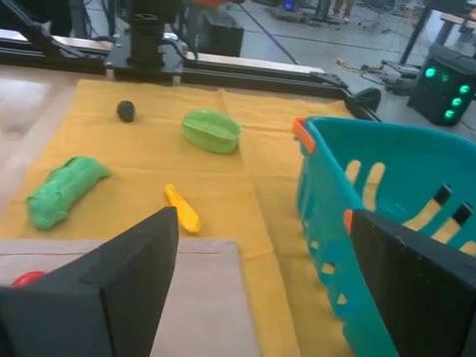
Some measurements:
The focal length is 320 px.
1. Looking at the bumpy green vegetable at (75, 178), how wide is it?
3.2 centimetres
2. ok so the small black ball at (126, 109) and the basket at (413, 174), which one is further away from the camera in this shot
the small black ball
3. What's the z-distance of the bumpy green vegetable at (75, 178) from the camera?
28.0 centimetres
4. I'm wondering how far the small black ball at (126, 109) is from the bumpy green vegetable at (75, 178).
15.6 centimetres
